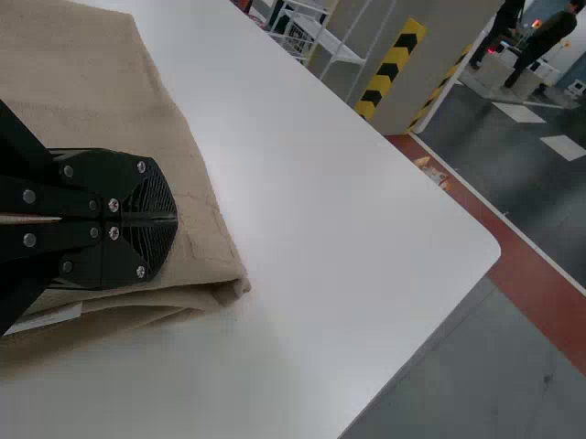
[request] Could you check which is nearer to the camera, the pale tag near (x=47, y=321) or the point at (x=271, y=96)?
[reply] pale tag near (x=47, y=321)
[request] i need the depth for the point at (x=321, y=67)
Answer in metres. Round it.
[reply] 2.32
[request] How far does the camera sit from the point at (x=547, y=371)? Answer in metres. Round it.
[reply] 1.72
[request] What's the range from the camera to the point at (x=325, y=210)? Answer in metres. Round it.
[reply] 0.39
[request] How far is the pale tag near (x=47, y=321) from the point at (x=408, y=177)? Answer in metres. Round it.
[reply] 0.46
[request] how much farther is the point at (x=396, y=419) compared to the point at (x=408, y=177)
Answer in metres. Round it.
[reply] 0.71
